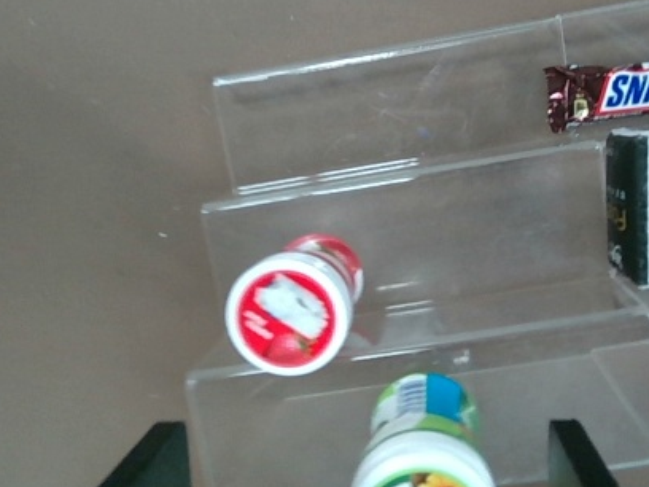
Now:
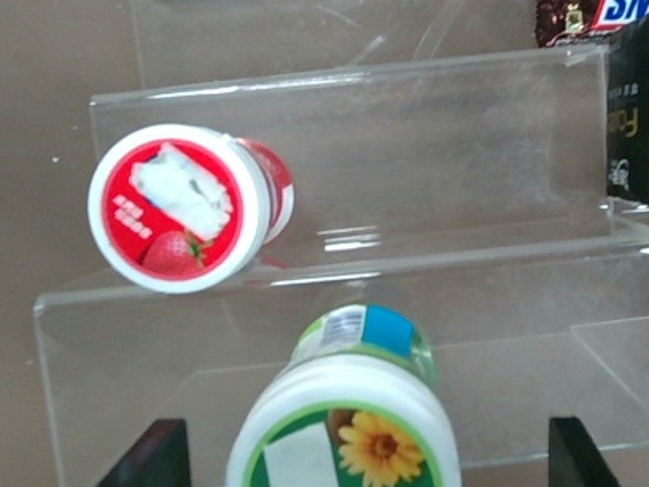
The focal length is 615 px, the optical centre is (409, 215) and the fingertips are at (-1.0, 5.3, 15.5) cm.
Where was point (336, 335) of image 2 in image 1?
[407, 404]
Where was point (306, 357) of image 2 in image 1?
[390, 428]
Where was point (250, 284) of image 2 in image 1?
[341, 358]
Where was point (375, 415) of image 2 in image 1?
[440, 476]
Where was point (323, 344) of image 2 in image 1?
[400, 413]
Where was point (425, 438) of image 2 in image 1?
out of view
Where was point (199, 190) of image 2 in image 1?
[304, 304]
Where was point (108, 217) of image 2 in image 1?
[241, 325]
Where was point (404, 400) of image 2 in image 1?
[458, 464]
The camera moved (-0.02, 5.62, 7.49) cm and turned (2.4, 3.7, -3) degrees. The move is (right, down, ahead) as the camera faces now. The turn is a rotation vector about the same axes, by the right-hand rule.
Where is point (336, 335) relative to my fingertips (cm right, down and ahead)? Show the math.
Same point in image 1: (407, 404)
Lens distortion: small
With the camera's turn undone = (407, 404) rotated by (-2.4, -3.7, 3) degrees = (356, 432)
Disparity in y = 432 - 335 = 97 px
Pixels from centre = 432 - 215 = 217 px
Depth = (focal length * move down - pixels from centre * move ahead) / disparity = (615 * 5.62 - 217 * 7.49) / 97 = (3456.3 - 1625.33) / 97 = 1830.97 / 97 = 18.9 cm
Right of the camera = (x - centre x) * depth / focal length = (336 - 409) * 18.9 / 615 = -2.2 cm
Down from the camera = (y - centre y) * depth / focal length = (335 - 215) * 18.9 / 615 = 3.7 cm
From the fingertips = (right, down, depth) - fingertips = (-2.2, 3.7, 18.9) - (-1.0, 5.3, 15.5) = (-1.2, -1.6, 3.4) cm
Would the fingertips close on that exact spot? no
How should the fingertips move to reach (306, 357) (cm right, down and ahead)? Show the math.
Same point in image 1: (390, 428)
Lens distortion: small
With the camera's turn undone = (390, 428) rotated by (-2.4, -3.7, 3) degrees = (337, 456)
Disparity in y = 456 - 357 = 99 px
Pixels from centre = 456 - 215 = 241 px
Depth = (focal length * move down - pixels from centre * move ahead) / disparity = (615 * 5.62 - 241 * 7.49) / 99 = (3456.3 - 1805.09) / 99 = 1651.21 / 99 = 16.7 cm
Right of the camera = (x - centre x) * depth / focal length = (306 - 409) * 16.7 / 615 = -2.8 cm
Down from the camera = (y - centre y) * depth / focal length = (357 - 215) * 16.7 / 615 = 3.9 cm
From the fingertips = (right, down, depth) - fingertips = (-2.8, 3.9, 16.7) - (-1.0, 5.3, 15.5) = (-1.8, -1.4, 1.2) cm
Would the fingertips close on that exact spot? maybe
